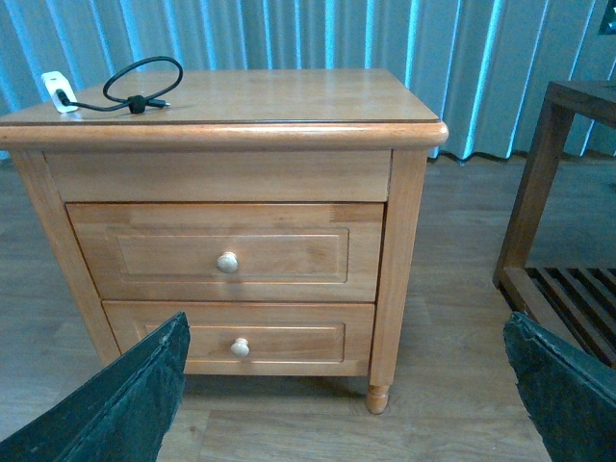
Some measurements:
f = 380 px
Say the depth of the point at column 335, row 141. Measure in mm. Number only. 385
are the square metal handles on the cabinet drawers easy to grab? they're actually round knobs, not square handles
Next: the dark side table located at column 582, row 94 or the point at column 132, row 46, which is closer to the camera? dark side table located at column 582, row 94
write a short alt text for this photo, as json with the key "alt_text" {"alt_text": "a light wooden cabinet with round knobs standing on a wood floor in front of a blue-green backdrop"}
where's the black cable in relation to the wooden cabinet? the black cable is lying on top of the wooden cabinet.
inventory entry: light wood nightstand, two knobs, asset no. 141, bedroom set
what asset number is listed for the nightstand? asset no. 141
